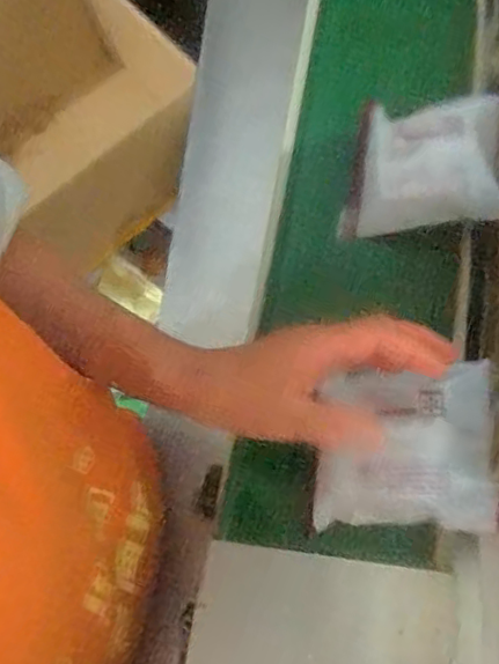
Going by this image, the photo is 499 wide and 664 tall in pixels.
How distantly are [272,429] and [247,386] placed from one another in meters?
0.03

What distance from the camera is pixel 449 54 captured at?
1.847 feet

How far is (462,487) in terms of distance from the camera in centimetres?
37.8

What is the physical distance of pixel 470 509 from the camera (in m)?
0.38

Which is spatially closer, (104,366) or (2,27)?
(104,366)

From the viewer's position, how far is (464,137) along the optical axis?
1.492ft

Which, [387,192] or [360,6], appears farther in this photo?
[360,6]

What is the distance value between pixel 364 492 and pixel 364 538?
0.108 ft

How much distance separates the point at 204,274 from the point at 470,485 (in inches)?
16.95

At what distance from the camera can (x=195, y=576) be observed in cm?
45.7

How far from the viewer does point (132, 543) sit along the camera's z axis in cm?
46.0

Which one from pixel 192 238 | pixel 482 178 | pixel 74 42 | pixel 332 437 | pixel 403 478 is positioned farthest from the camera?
pixel 74 42

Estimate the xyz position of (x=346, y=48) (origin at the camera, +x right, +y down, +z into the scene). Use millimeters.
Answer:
(91, -266, 609)

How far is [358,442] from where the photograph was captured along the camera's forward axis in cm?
33.1

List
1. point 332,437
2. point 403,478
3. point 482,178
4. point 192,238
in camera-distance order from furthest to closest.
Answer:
point 192,238 → point 482,178 → point 403,478 → point 332,437

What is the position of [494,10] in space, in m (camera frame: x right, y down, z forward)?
(0.204, -0.267, 0.529)

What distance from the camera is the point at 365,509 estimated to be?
0.40 meters

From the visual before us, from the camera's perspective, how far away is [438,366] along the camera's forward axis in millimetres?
354

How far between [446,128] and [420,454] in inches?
9.11

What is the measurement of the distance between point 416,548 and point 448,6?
447 millimetres

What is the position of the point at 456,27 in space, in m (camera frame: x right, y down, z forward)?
(0.181, -0.266, 0.558)

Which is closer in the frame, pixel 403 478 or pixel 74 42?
pixel 403 478

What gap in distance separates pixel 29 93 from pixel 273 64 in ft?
1.83
